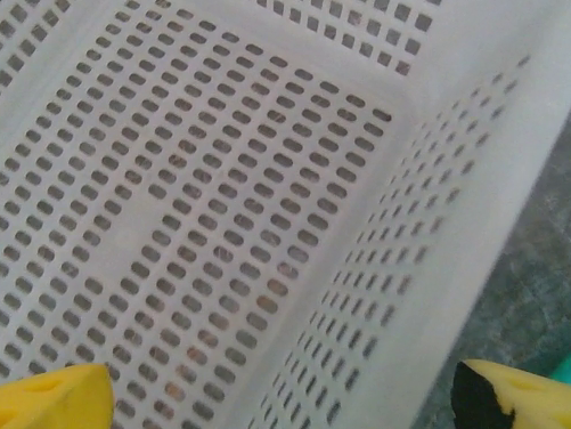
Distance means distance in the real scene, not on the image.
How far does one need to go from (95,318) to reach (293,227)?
0.107m

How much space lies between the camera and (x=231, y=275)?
0.718ft

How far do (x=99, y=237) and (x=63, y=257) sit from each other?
20 millimetres

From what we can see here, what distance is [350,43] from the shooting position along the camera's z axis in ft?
0.764

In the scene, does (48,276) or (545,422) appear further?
(48,276)

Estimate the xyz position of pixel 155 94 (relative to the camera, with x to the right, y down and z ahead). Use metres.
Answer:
(-0.071, -0.066, 0.244)

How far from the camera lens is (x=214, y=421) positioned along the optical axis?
8.04 inches

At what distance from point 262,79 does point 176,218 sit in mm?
88

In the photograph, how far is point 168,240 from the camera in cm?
22.8

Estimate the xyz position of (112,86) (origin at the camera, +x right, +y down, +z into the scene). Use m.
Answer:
(-0.096, -0.071, 0.244)

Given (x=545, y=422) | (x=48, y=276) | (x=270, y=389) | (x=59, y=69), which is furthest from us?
(x=59, y=69)

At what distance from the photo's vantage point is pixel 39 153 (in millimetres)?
236

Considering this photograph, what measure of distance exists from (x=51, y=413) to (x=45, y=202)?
188 mm

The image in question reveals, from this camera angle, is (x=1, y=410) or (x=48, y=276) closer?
(x=1, y=410)

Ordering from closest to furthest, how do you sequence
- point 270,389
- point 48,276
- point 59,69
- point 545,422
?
point 545,422 < point 270,389 < point 48,276 < point 59,69

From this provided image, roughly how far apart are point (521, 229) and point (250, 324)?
0.465ft

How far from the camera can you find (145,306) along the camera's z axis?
0.217 metres

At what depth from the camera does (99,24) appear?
0.248 metres

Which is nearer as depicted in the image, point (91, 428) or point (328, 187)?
point (91, 428)

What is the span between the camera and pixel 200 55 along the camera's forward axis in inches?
9.71

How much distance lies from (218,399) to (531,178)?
0.163m

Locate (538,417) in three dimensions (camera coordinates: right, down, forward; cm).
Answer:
(3.7, 3.0, 6.7)

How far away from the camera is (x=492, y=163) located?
0.421ft
